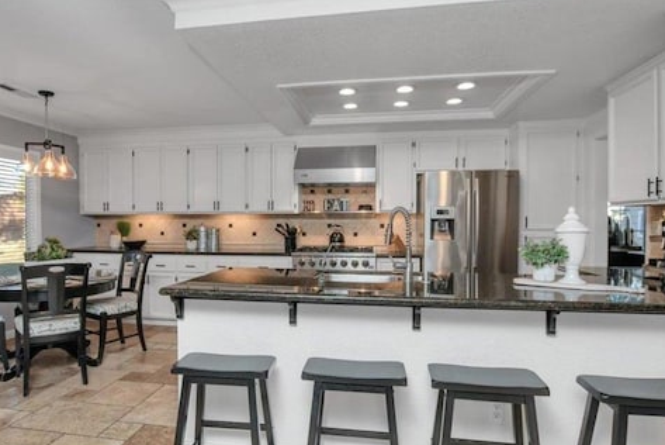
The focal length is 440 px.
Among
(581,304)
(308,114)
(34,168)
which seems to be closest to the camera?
(581,304)

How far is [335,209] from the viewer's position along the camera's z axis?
18.0 ft

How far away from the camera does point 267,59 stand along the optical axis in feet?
9.21

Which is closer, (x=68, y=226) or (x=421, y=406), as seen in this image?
(x=421, y=406)

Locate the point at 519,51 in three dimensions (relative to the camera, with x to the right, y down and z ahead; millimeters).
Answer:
(1135, -1046, 2779)

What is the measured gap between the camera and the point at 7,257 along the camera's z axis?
4.54 meters

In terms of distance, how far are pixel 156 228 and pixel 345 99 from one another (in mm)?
3359

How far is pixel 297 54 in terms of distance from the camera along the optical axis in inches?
108

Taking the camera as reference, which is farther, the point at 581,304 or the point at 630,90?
the point at 630,90

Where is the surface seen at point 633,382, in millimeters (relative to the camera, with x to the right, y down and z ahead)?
(1289, 687, 2000)

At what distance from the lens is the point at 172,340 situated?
15.3ft

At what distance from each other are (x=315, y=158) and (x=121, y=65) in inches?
97.1

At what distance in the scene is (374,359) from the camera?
7.55 ft

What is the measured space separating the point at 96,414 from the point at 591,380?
9.52 ft

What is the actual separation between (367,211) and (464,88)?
2.08 m

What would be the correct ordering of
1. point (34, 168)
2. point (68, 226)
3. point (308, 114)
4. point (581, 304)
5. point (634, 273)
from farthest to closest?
point (68, 226) > point (308, 114) > point (34, 168) > point (634, 273) > point (581, 304)

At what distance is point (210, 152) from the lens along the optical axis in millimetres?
5485

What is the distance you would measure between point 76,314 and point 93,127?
9.16 feet

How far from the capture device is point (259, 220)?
18.9 feet

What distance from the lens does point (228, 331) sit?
2.39 m

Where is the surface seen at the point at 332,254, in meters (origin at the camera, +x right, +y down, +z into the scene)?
(-0.01, 0.35, 4.90)

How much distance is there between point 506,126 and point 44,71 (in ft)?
14.6

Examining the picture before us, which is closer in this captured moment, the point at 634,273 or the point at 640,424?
the point at 640,424
